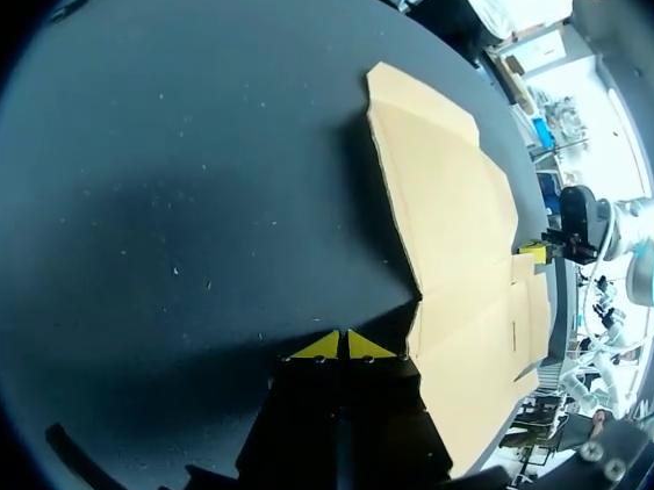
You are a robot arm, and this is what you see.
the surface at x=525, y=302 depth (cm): 24.8
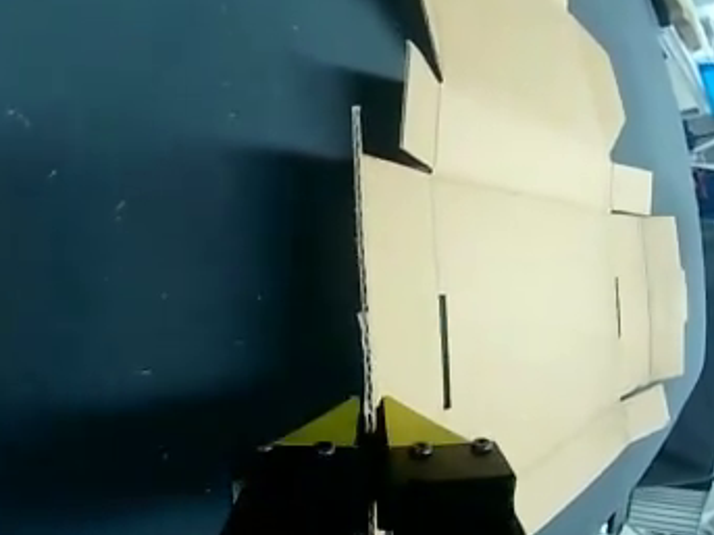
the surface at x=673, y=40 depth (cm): 98.7
